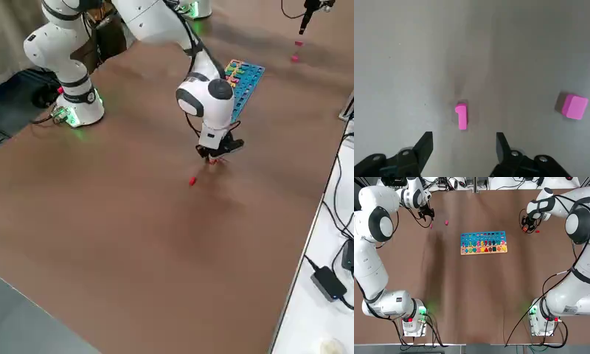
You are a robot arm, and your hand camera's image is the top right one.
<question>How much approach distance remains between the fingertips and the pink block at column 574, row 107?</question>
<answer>around 4.9cm</answer>
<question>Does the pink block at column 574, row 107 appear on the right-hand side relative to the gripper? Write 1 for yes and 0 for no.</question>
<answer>1</answer>
